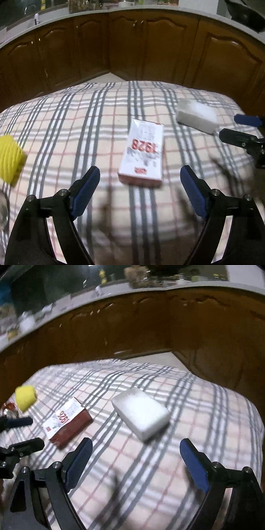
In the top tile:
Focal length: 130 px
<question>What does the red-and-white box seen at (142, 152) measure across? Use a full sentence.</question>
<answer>To grasp the red-and-white box seen at (142, 152), the gripper must open about 4.6cm.</answer>
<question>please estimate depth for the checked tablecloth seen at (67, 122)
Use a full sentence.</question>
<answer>The checked tablecloth seen at (67, 122) appears at a camera distance of 20.9cm.</answer>
